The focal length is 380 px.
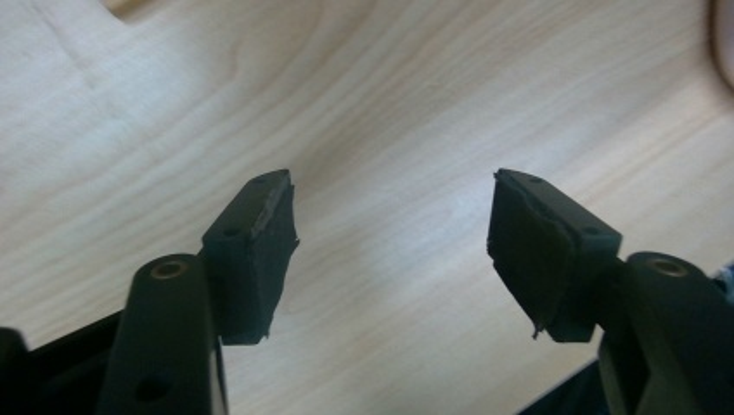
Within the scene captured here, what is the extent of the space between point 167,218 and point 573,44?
239 millimetres

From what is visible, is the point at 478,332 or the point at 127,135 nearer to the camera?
the point at 127,135

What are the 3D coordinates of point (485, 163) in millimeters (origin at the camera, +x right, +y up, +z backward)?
(65, 25, -208)

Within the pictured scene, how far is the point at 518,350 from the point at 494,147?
118 millimetres

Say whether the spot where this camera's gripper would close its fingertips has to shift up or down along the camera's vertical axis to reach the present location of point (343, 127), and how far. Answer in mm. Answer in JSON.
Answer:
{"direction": "up", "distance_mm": 38}

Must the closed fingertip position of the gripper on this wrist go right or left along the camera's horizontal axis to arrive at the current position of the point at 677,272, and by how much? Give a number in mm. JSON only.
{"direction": "right", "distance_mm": 54}

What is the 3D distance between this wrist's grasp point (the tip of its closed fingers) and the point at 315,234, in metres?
0.10

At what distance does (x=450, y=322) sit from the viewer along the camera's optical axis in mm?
212

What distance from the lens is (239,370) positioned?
0.659ft

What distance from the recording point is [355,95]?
19.7 centimetres

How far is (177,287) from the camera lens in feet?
0.23

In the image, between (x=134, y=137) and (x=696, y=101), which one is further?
(x=696, y=101)

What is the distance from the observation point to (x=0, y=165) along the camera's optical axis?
0.18 metres

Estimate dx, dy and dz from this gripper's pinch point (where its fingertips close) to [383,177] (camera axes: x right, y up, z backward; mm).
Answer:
(4, 12, -94)

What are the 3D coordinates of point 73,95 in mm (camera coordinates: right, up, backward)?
(-143, 55, -182)

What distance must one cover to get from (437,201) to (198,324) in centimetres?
16.1

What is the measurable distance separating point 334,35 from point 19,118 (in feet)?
0.52

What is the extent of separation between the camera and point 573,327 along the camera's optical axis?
0.08 meters

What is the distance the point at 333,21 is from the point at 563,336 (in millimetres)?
177

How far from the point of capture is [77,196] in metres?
0.19

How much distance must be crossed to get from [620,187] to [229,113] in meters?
0.22

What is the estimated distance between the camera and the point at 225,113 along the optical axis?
7.50 inches

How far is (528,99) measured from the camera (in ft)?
0.68

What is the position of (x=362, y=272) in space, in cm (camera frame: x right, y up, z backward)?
(-0.2, -3.5, -20.5)
